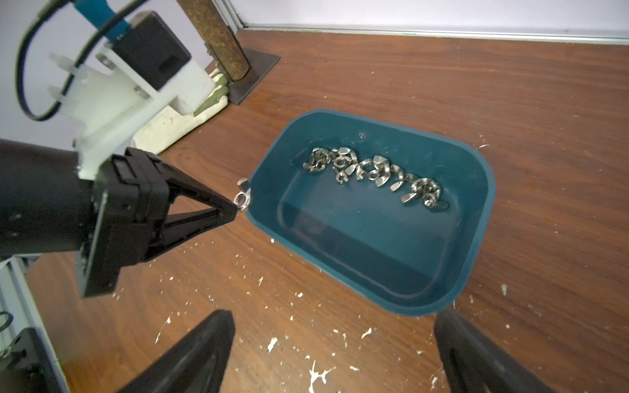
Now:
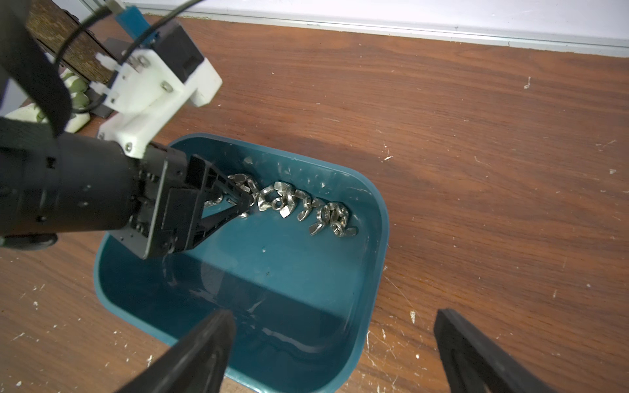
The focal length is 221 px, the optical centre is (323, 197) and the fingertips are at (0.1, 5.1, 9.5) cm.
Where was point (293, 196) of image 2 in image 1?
[389, 169]
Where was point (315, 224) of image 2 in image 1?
[408, 194]
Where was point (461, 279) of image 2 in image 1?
[563, 264]
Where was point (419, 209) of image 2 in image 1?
[516, 194]
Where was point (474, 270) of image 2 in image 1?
[580, 257]
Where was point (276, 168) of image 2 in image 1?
[377, 144]
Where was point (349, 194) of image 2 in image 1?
[442, 171]
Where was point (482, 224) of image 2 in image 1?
[591, 215]
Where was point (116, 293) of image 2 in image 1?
[256, 215]
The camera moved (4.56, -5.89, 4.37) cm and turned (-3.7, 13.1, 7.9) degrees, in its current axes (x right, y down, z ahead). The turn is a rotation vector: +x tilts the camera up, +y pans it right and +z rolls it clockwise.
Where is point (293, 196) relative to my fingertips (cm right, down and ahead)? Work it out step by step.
In image 1: (389, 169)
Lens distortion: small
Without the rotation = (389, 169) rotated by (3.7, -13.1, -7.9) degrees = (332, 151)
Shift in y = 151 - 196 = -45 px
Pixels from centre = 151 - 197 = -46 px
Depth = (focal length * move down - pixels from centre * move ahead) / shift = (221 * (-5.89) - (-46) * 4.37) / (-45) = (-1301.69 - (-201.02)) / (-45) = -1100.67 / (-45) = 24.5 cm
Right of the camera = (x - centre x) * depth / focal length = (293 - 323) * 24.5 / 221 = -3.3 cm
Down from the camera = (y - centre y) * depth / focal length = (196 - 197) * 24.5 / 221 = -0.1 cm
From the fingertips = (right, down, depth) - fingertips = (-3.3, -0.1, 24.5) - (0.1, 5.1, 9.5) = (-3.4, -5.2, 15.0) cm
Is that point where the fingertips would close? no
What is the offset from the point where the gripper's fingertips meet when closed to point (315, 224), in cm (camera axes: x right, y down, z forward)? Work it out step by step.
In image 1: (408, 194)
Lens distortion: small
Without the rotation = (408, 194) rotated by (3.7, -13.1, -7.9) degrees = (352, 173)
Shift in y = 173 - 224 = -51 px
Pixels from centre = 173 - 197 = -24 px
Depth = (focal length * move down - pixels from centre * move ahead) / shift = (221 * (-5.89) - (-24) * 4.37) / (-51) = (-1301.69 - (-104.88)) / (-51) = -1196.81 / (-51) = 23.5 cm
Right of the camera ~ -0.9 cm
Down from the camera ~ 2.7 cm
From the fingertips = (right, down, depth) - fingertips = (-0.9, 2.7, 23.5) - (0.1, 5.1, 9.5) = (-1.0, -2.4, 14.0) cm
Is that point where the fingertips would close? no
